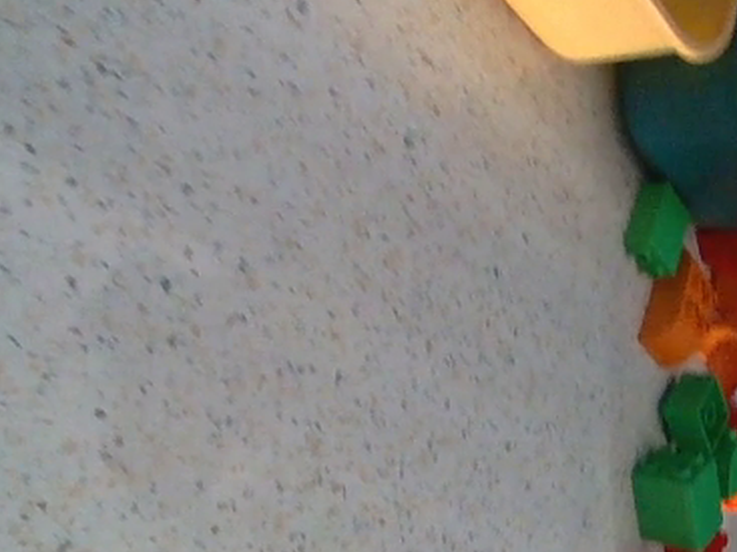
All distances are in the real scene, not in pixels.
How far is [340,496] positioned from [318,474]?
0.52 inches

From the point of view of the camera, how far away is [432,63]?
30.4cm

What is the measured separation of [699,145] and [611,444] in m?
0.15

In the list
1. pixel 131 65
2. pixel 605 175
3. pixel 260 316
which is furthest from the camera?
pixel 605 175

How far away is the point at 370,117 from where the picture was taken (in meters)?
0.28

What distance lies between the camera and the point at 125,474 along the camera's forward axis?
0.21 meters

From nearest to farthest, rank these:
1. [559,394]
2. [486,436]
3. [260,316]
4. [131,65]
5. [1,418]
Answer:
[1,418]
[131,65]
[260,316]
[486,436]
[559,394]

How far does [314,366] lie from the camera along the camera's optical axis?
259 millimetres

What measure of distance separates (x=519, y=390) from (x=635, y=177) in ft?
0.49

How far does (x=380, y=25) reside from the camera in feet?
0.93

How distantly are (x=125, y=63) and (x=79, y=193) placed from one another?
3.9 centimetres

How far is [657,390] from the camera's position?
1.416 ft

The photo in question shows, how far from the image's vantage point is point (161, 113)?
0.22m

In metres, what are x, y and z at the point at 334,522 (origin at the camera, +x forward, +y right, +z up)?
(0.263, -0.012, -0.084)

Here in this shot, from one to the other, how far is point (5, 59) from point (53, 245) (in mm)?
47

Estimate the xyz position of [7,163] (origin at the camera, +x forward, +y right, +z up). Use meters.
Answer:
(0.190, -0.089, 0.028)

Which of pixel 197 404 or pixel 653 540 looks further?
pixel 653 540

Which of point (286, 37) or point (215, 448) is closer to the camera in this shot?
point (215, 448)

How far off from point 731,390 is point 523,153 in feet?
0.77

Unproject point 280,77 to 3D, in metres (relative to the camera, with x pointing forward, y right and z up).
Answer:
(0.251, -0.028, 0.064)

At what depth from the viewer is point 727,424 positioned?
0.47 meters

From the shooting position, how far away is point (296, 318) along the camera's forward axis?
253 mm

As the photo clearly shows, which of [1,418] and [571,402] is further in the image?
[571,402]
